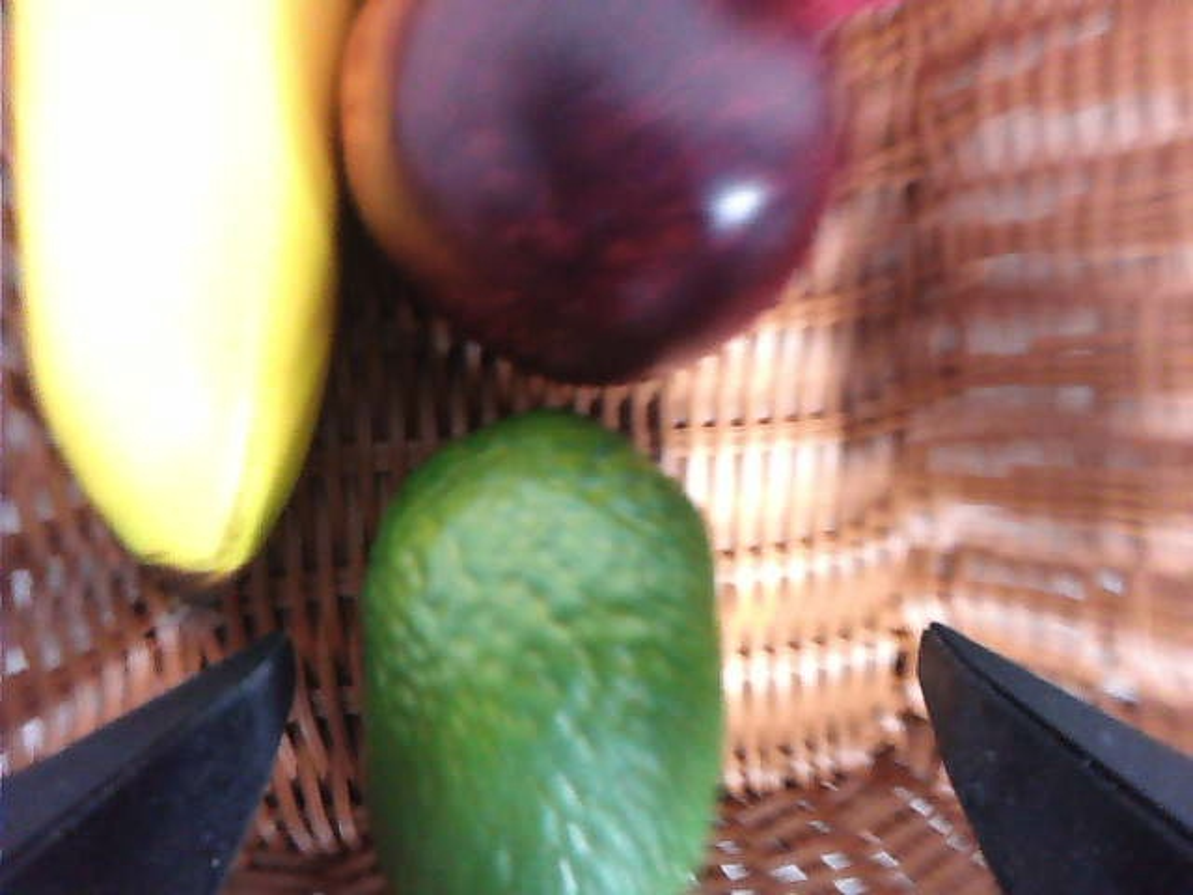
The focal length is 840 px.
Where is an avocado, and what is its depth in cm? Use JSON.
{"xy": [539, 672], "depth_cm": 10.2}
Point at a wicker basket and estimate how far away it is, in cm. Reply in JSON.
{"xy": [968, 373], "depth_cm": 15.0}
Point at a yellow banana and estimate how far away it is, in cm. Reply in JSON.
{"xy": [178, 280], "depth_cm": 10.6}
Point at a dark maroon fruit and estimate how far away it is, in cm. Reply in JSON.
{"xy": [597, 166], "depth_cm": 9.1}
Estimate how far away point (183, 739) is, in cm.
9.5
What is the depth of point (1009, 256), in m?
0.141
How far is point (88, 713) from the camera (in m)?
0.125
